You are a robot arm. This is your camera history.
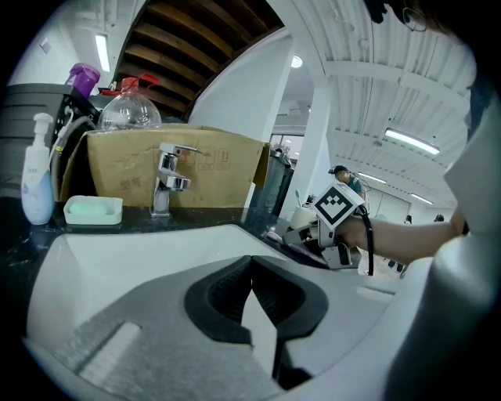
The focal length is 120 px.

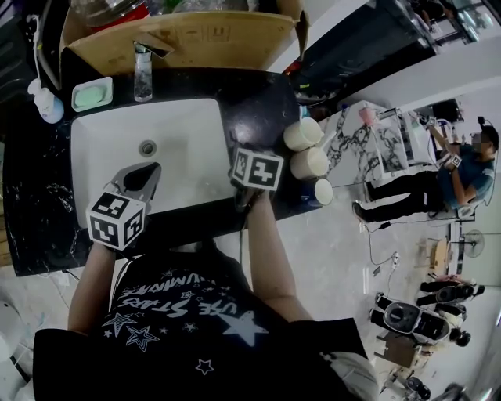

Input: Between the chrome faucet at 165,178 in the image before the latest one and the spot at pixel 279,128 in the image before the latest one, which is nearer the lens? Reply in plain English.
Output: The chrome faucet at 165,178 in the image before the latest one sits closer.
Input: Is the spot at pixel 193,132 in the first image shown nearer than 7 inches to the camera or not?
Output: No.
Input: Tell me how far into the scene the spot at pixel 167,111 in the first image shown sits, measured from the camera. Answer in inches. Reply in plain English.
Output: 57.5 inches.
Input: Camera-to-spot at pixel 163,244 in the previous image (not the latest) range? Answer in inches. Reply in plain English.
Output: About 7.1 inches from the camera.
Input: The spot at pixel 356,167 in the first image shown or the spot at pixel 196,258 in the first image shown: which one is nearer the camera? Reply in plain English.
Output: The closer one is the spot at pixel 196,258 in the first image shown.
